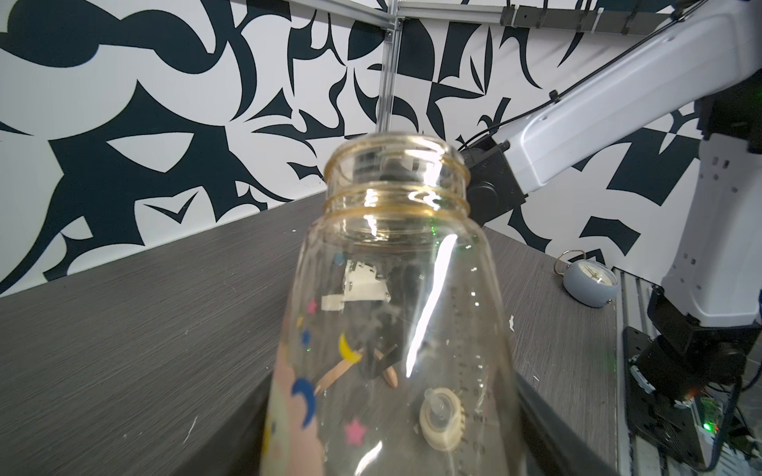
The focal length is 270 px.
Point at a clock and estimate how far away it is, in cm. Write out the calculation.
Location: (591, 283)
Edges: (573, 297), (597, 261)
Span in pixels = √((597 − 573)² + (297 − 261)²) = 43 px
True span ≈ 8.6 cm
Distance = focal length × true span / span in pixels = 270 × 8.6 / 43 = 54.0 cm
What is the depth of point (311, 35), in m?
0.597
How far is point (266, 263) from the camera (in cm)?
48.8
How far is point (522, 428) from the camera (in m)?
0.067
